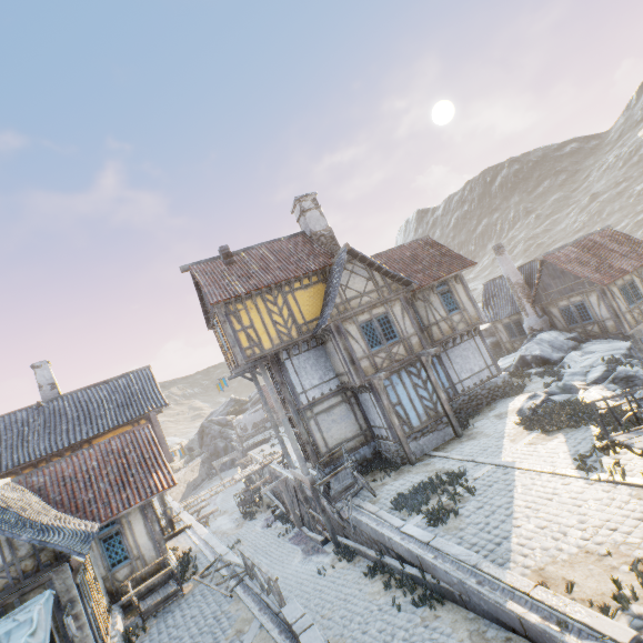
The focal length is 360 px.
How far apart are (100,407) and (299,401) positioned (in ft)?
40.2

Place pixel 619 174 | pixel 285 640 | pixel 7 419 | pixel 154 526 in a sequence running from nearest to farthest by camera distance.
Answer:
pixel 285 640, pixel 154 526, pixel 7 419, pixel 619 174

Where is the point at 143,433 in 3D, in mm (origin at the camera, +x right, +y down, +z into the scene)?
(-8670, 5465, 16990)

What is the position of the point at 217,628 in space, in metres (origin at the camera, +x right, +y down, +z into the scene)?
(-2.93, 8.57, 9.78)

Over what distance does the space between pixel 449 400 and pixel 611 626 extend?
43.6 ft

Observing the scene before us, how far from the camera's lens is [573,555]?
7.22 meters

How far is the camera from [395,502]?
40.5 feet

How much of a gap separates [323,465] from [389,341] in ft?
21.6

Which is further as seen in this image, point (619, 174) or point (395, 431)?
point (619, 174)

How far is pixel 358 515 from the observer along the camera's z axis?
12.7m

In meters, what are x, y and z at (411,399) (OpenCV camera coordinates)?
(4.09, 3.56, 16.36)

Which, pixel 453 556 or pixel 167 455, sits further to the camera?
pixel 167 455

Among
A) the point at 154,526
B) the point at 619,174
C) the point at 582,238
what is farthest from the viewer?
the point at 619,174

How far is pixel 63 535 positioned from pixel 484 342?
65.1 feet

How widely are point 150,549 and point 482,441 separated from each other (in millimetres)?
14278

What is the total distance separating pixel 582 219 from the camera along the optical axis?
73469mm

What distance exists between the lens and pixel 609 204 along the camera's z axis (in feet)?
226

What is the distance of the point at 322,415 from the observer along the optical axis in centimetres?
1718

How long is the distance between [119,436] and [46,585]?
8.18 meters

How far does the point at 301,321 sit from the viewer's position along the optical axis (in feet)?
57.2

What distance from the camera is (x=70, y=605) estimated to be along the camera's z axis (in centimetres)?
909

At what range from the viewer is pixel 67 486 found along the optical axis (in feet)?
47.5

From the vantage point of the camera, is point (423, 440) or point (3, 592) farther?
point (423, 440)
